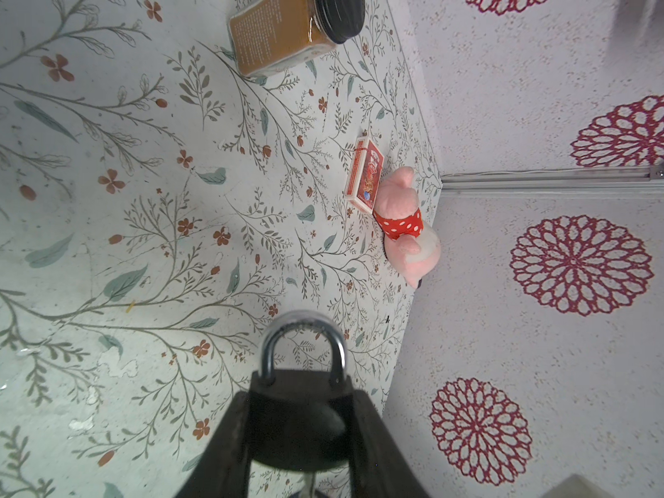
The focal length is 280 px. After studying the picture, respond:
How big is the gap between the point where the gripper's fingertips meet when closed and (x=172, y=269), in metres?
0.168

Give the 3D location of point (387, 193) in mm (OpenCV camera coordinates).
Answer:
(81, -80, 436)

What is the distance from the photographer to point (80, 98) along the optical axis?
0.152 metres

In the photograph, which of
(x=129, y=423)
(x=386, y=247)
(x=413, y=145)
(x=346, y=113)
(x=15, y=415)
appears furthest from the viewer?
(x=413, y=145)

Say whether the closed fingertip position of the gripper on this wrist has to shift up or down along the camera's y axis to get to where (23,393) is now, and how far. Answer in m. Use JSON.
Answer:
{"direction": "down", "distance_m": 0.030}

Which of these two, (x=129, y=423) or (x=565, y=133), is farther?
(x=565, y=133)

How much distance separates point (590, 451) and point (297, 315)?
0.686 metres

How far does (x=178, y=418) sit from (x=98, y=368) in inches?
3.34

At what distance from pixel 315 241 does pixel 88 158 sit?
0.242 metres

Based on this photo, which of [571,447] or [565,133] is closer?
[571,447]

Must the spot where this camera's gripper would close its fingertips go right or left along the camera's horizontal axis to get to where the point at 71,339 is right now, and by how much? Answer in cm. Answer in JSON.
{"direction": "left", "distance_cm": 15.5}

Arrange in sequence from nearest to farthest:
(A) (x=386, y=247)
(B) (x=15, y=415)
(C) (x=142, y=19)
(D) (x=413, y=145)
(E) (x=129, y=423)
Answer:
(B) (x=15, y=415), (C) (x=142, y=19), (E) (x=129, y=423), (A) (x=386, y=247), (D) (x=413, y=145)

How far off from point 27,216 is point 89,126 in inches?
2.40

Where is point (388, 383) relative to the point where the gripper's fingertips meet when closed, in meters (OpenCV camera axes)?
(0.130, 0.224, 0.532)

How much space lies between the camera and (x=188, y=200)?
8.45 inches

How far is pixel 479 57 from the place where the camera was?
0.529 m

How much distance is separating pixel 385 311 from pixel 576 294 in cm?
38.2

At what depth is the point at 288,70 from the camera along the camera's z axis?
0.288 meters

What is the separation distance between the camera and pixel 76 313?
162 millimetres

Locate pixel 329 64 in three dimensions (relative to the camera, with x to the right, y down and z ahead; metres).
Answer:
(-0.005, -0.212, 0.341)

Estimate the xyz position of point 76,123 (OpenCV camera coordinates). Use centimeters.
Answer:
(-15.5, -7.2, 15.2)

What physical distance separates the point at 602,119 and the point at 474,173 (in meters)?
0.247

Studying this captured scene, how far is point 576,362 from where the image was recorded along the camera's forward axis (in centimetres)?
57.3

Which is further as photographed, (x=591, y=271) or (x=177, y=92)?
(x=591, y=271)

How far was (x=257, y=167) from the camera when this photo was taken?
0.269 m

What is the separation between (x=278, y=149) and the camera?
0.945 ft

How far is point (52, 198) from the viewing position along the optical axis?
0.480ft
